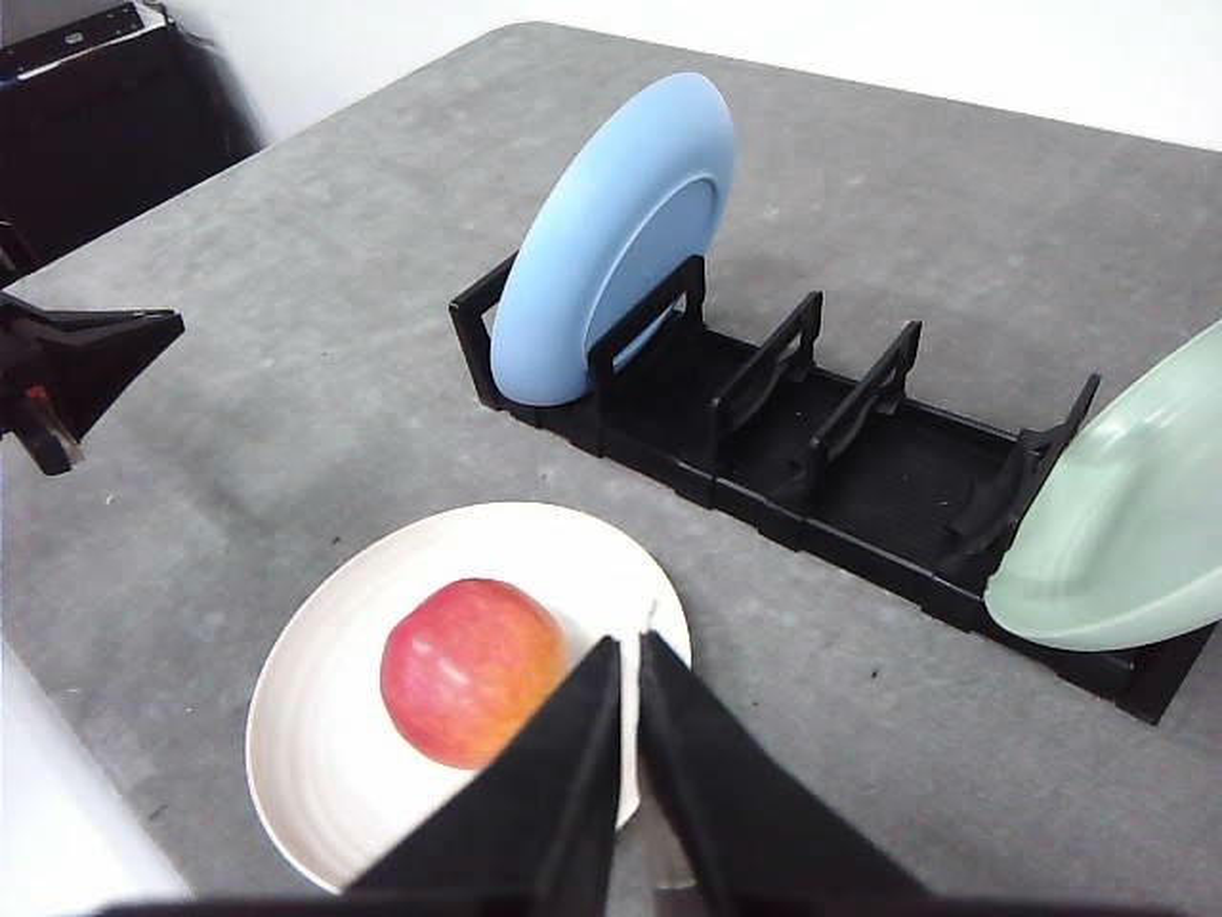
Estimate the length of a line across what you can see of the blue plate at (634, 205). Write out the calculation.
Actual size ~ 18.3 cm
Opposite edges: (494, 376), (724, 104)
Size in pixels = sqrt((724 - 494)**2 + (376 - 104)**2) = 356 px
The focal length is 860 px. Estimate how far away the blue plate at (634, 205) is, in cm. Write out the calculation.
Distance = focal length * actual size / size in pixels = 860 * 18.3 / 356 = 44.2 cm
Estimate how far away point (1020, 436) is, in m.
0.450
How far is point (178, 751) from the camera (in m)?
0.415
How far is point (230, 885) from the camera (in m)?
0.368
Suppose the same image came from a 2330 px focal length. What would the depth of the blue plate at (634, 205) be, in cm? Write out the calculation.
Distance = focal length * actual size / size in pixels = 2330 * 18.3 / 356 = 119.8 cm
